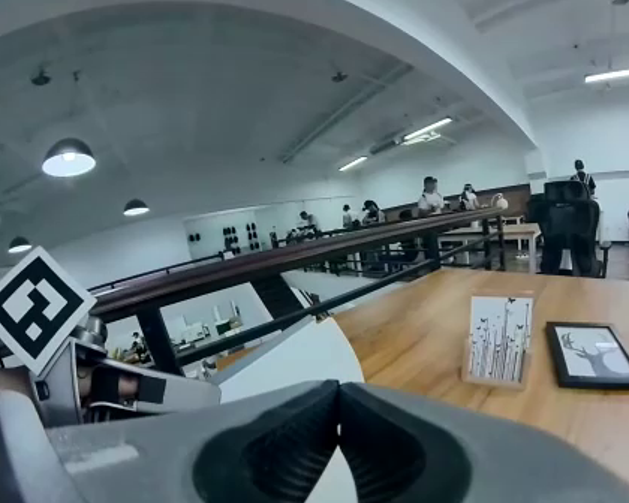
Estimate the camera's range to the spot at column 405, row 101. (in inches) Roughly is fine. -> 148 in
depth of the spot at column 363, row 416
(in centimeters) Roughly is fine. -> 8 cm
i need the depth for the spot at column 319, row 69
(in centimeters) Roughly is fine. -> 283 cm
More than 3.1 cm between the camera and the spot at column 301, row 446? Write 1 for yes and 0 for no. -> 1
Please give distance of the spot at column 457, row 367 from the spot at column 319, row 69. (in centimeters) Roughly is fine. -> 378 cm
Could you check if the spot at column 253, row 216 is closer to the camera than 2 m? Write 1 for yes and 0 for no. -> 0
